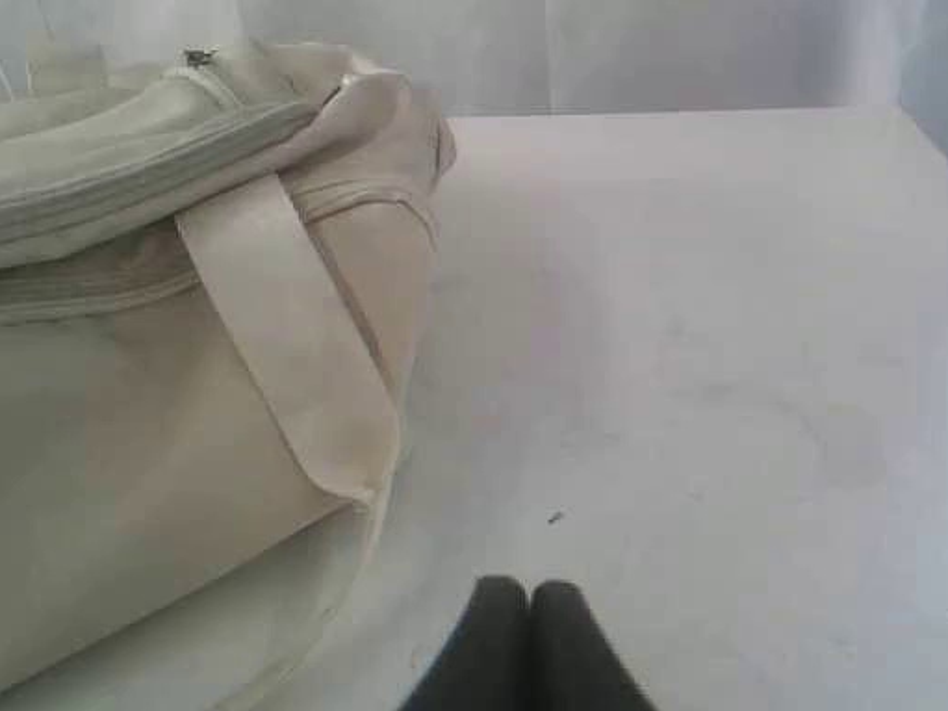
Query: How much must you move, and which ways, to put your fingers on the bag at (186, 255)?
a) left 10 cm / up 2 cm / forward 18 cm
b) right 10 cm / up 2 cm / forward 18 cm
Result: a)
